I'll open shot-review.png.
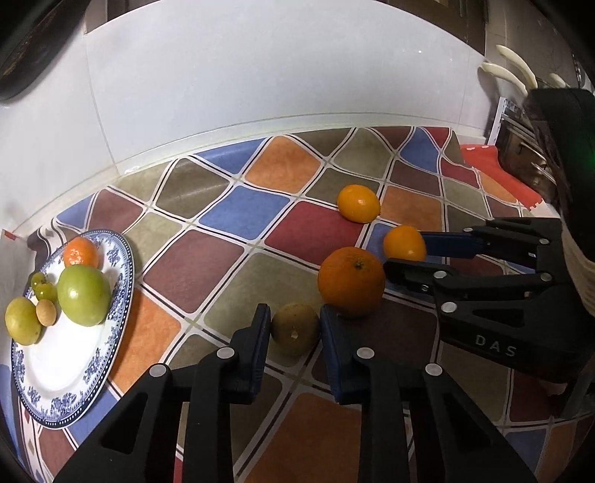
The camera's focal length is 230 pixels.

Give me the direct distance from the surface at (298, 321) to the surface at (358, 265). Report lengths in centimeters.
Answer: Roughly 4.5 cm in a straight line.
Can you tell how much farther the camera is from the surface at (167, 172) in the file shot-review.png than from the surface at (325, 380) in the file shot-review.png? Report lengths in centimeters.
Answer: Approximately 9.8 cm.
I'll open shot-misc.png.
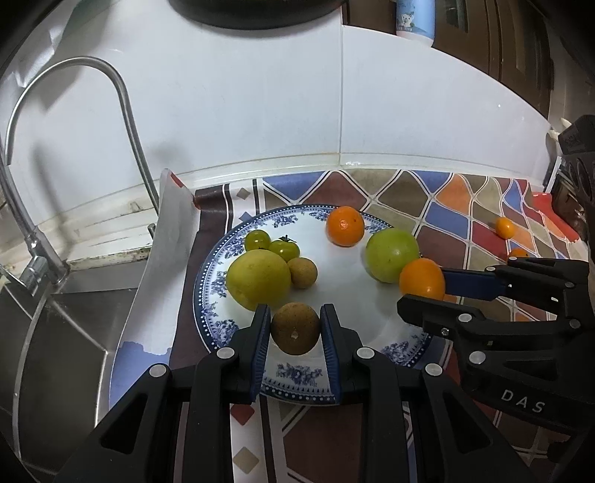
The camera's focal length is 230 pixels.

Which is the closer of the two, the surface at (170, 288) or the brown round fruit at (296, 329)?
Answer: The brown round fruit at (296, 329) is closest.
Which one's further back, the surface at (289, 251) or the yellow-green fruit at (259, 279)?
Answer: That's the surface at (289, 251).
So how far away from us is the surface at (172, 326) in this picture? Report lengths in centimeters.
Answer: The surface at (172, 326) sits about 17.3 cm away.
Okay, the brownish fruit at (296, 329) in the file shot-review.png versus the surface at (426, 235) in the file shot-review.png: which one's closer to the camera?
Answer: The brownish fruit at (296, 329) in the file shot-review.png, I think.
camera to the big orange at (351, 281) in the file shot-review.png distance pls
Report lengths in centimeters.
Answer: Maybe 11.9 cm.
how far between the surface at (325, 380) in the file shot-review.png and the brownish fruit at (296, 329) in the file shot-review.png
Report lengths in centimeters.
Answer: Approximately 3.6 cm.
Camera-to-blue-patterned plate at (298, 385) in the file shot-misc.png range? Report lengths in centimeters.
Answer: It's 12.9 cm away.
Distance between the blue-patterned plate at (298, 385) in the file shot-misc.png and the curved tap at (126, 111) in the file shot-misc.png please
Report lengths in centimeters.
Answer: Approximately 25.3 cm.
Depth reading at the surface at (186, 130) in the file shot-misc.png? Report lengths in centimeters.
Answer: Somewhere near 23.4 cm.
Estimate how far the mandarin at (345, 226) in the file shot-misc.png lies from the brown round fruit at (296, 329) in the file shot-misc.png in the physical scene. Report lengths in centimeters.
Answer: 13.4 cm
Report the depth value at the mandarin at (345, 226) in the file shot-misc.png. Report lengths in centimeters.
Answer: The mandarin at (345, 226) in the file shot-misc.png sits about 21.5 cm away.
